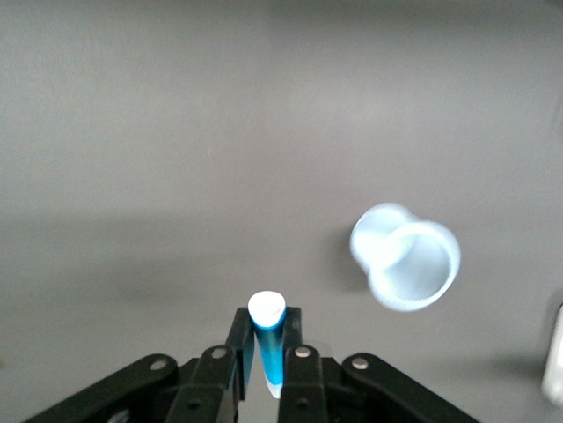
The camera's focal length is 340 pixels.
the blue marker seen at (268, 339) z-depth: 147 millimetres.
the blue cup seen at (405, 256) camera depth: 429 millimetres.
the surface at (194, 91) distance from lens: 380 millimetres.
spatial distance the blue cup seen at (405, 256) to the blue marker seen at (268, 339): 324 millimetres.
the surface at (202, 110) camera depth: 385 millimetres.
the surface at (171, 181)–the surface at (456, 23) distance: 377 millimetres.
camera-to-surface at (277, 87) distance: 387 millimetres.
